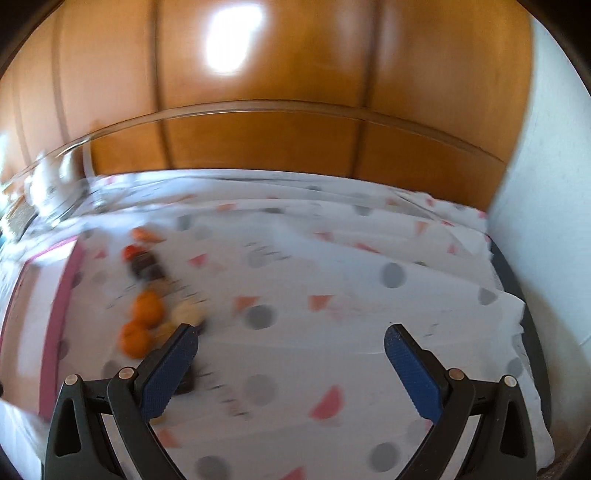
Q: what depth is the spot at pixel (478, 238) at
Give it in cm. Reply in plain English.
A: Relative to the camera, the spot at pixel (478, 238) sits at a depth of 30.6 cm.
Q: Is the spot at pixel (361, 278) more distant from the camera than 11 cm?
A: yes
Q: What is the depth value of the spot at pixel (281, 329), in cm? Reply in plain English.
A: The spot at pixel (281, 329) sits 23.0 cm from the camera.
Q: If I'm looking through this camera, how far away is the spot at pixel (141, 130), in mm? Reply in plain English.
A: The camera is separated from the spot at pixel (141, 130) by 356 mm.
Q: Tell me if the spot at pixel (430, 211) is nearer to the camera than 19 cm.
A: no
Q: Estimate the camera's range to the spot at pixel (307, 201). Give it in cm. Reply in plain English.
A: The distance from the camera to the spot at pixel (307, 201) is 32.9 cm.
